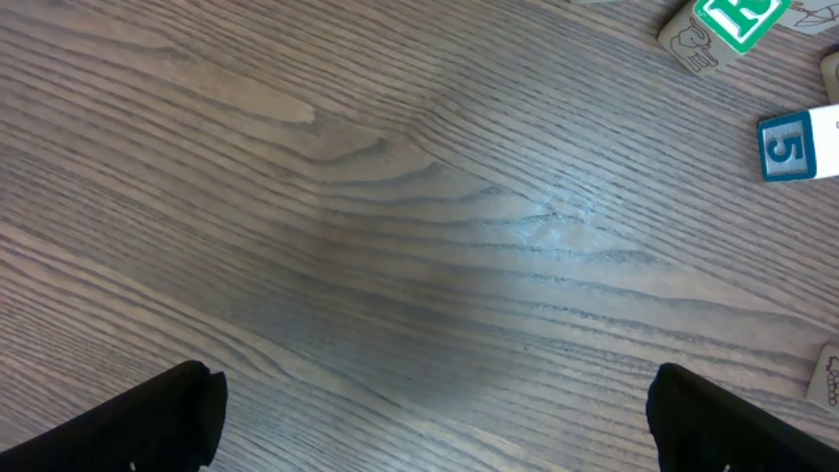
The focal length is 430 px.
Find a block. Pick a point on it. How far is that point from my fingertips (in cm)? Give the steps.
Where the fingertips would meet: pixel (417, 387), depth ≈ 9.5 cm
Block: pixel (800, 135), depth ≈ 18.2 cm
Ahead = object depth - fingertip depth = 18.2 - 9.5 = 8.7 cm
Right of the fingertips ≈ 16.5 cm
Down from the fingertips ≈ -7.8 cm
Straight-line distance = √(ahead² + right² + down²) = √(8.7² + 16.5² + (-7.8)²) = 20.2 cm
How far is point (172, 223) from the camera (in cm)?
22.5
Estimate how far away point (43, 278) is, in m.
0.230
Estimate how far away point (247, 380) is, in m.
0.228
